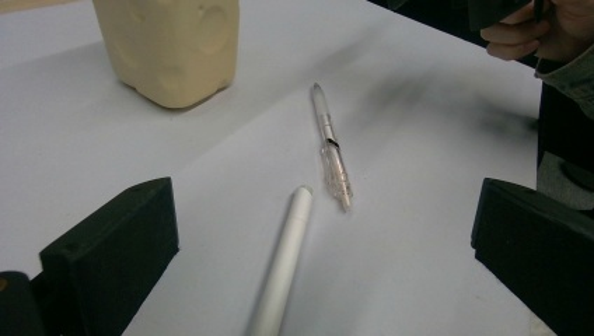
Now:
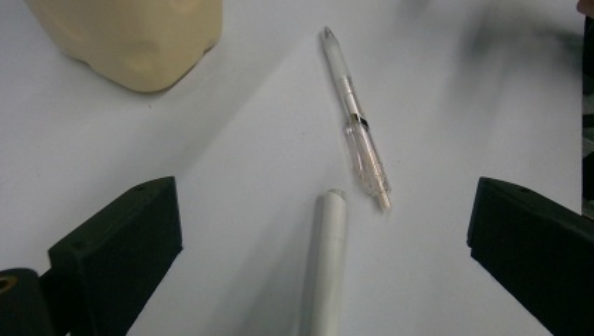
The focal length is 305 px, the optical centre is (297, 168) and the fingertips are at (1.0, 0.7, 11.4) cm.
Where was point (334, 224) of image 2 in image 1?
[299, 208]
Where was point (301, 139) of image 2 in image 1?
[284, 153]
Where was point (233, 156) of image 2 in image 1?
[227, 158]
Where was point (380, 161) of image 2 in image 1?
[346, 172]
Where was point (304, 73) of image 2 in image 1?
[294, 111]
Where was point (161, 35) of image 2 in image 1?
[188, 65]
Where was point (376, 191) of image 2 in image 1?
[339, 192]
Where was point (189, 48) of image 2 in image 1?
[207, 80]
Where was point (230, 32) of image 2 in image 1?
[240, 81]
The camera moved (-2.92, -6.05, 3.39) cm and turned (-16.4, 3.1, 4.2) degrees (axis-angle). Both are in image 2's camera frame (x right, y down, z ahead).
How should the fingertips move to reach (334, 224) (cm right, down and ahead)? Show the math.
In image 1: (299, 208)
Lens distortion: small
Without the rotation = (299, 208) rotated by (16.4, -3.1, -4.2) degrees = (282, 120)
Disparity in y = 120 − 224 = -104 px
Pixels from centre = 120 − 168 = -48 px
Depth = (focal length × move down − pixels from centre × move ahead) ÷ disparity = (305 × (-6.05) − (-48) × 3.39) ÷ (-104) = (-1845.25 − (-162.72)) ÷ (-104) = -1682.53 ÷ (-104) = 16.2 cm
Right of the camera = (x − centre x) × depth ÷ focal length = (334 − 297) × 16.2 ÷ 305 = 2.0 cm
Down from the camera = (y − centre y) × depth ÷ focal length = (224 − 168) × 16.2 ÷ 305 = 3.0 cm
Offset = (right, down, depth) − fingertips = (2.0, 3.0, 16.2) − (1.0, 0.7, 11.4) = (1.0, 2.3, 4.8) cm
Between the fingers? no
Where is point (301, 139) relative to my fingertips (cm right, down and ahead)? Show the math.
In image 1: (284, 153)
Lens distortion: small
Without the rotation = (284, 153) rotated by (16.4, -3.1, -4.2) degrees = (262, 63)
Disparity in y = 63 − 139 = -76 px
Pixels from centre = 63 − 168 = -105 px
Depth = (focal length × move down − pixels from centre × move ahead) ÷ disparity = (305 × (-6.05) − (-105) × 3.39) ÷ (-76) = (-1845.25 − (-355.95)) ÷ (-76) = -1489.3 ÷ (-76) = 19.6 cm
Right of the camera = (x − centre x) × depth ÷ focal length = (301 − 297) × 19.6 ÷ 305 = 0.3 cm
Down from the camera = (y − centre y) × depth ÷ focal length = (139 − 168) × 19.6 ÷ 305 = -1.9 cm
Offset = (right, down, depth) − fingertips = (0.3, -1.9, 19.6) − (1.0, 0.7, 11.4) = (-0.7, -2.6, 8.2) cm
Between the fingers? no
